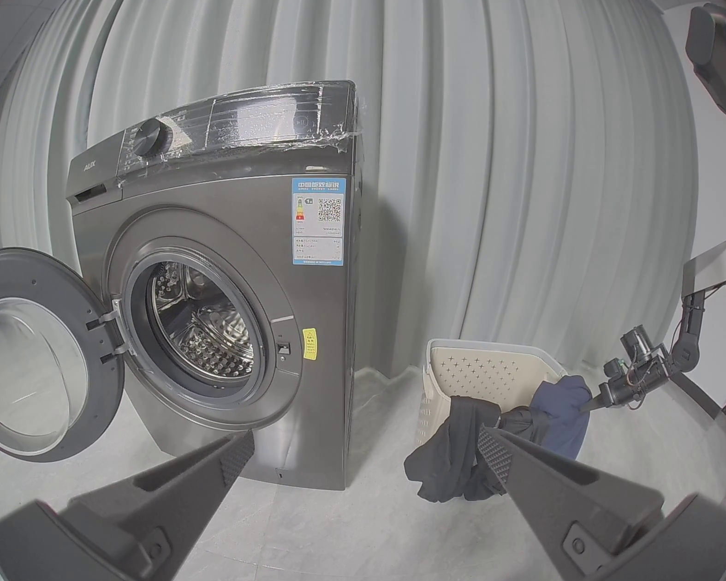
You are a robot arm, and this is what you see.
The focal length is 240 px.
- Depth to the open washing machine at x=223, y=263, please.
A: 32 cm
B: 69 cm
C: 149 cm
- A
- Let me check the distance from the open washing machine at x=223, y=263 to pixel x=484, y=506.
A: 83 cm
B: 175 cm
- A
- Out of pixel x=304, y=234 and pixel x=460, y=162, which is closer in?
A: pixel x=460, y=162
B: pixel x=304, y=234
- B
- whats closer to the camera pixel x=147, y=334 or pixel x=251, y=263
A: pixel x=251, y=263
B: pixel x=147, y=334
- A
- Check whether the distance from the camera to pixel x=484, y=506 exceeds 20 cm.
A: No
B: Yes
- B
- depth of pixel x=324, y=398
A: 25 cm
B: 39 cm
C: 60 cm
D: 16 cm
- B
